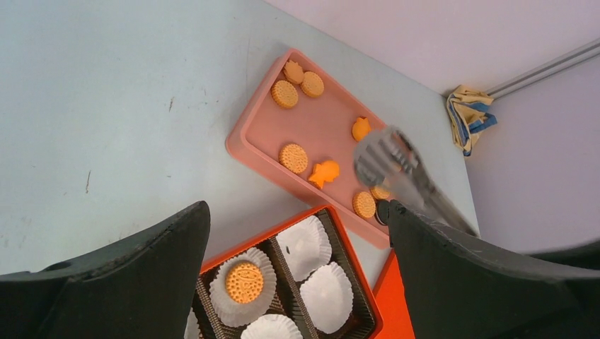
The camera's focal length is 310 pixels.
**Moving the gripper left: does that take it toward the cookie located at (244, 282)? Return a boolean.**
True

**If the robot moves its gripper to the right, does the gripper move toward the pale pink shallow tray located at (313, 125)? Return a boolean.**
True

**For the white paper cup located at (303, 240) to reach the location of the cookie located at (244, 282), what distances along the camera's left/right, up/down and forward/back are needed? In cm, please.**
Left 7.4 cm, down 3.5 cm, back 8.0 cm.

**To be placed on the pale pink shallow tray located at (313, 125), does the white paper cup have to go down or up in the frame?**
Up.

